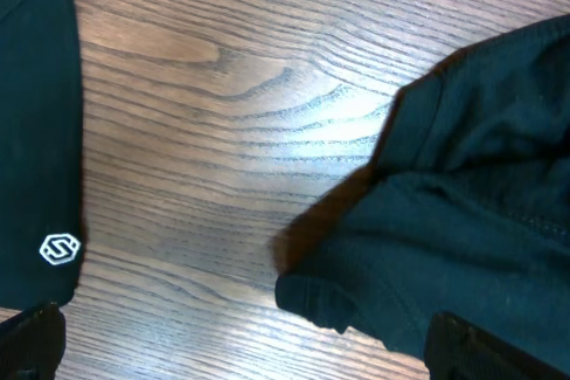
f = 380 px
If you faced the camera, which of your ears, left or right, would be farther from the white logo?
left
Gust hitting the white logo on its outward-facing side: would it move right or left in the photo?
right
